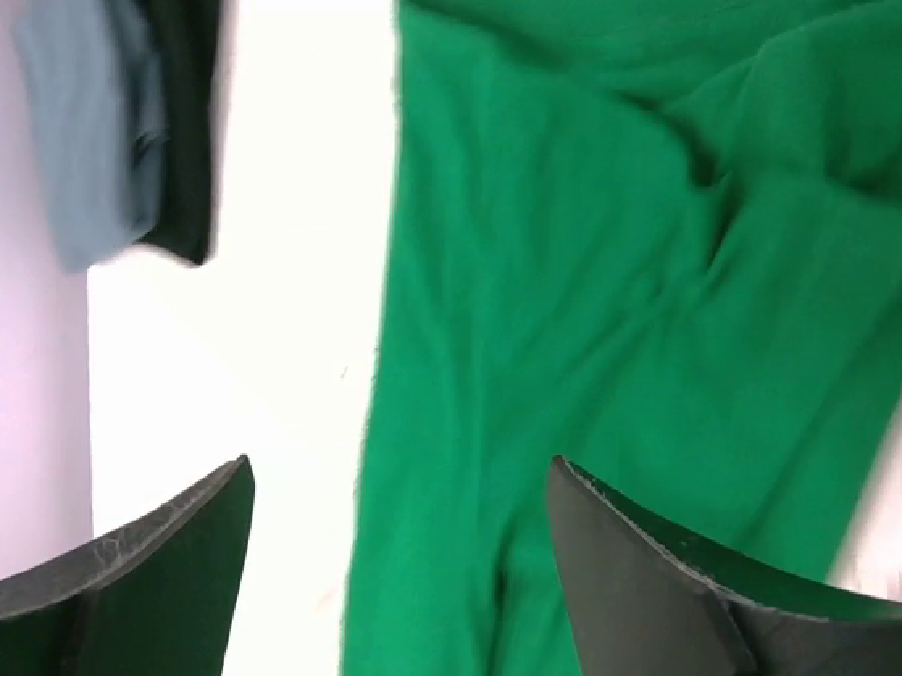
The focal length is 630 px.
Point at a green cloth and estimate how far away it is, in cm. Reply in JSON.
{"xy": [659, 257], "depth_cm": 22.6}
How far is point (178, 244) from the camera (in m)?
0.451
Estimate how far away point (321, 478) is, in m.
0.391
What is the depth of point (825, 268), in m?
0.190
